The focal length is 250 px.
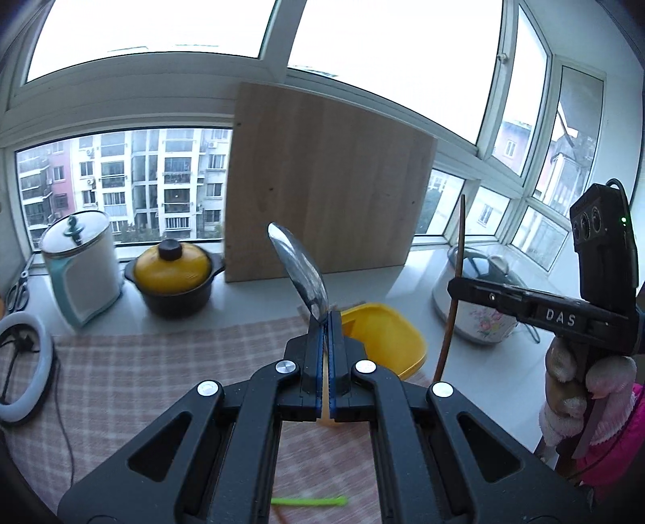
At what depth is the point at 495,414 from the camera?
32.8 cm

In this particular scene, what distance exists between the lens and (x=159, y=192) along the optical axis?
0.477m

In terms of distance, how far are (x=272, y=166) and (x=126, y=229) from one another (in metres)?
0.401

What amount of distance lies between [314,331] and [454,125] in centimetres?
98.4

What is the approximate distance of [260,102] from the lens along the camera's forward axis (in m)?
0.387

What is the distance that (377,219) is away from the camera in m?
0.645

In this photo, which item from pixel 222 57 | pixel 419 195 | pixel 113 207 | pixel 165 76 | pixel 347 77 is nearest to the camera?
pixel 165 76

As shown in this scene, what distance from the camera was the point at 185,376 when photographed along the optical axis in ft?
0.996

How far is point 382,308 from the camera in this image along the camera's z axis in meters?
0.343

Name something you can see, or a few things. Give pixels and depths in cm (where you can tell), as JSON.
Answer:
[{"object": "green stick", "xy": [311, 501]}, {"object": "metal spoon", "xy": [300, 270], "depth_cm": 11.0}]

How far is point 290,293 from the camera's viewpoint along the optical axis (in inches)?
21.36

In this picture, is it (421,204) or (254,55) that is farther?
(421,204)

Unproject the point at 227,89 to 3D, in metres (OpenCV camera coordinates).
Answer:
(-0.178, -0.308, 0.364)

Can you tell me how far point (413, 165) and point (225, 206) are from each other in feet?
1.613

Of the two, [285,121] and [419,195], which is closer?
[285,121]

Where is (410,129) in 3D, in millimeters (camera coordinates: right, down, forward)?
(230, -329, 563)

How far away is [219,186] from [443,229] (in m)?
0.958

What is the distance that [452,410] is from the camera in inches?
2.19
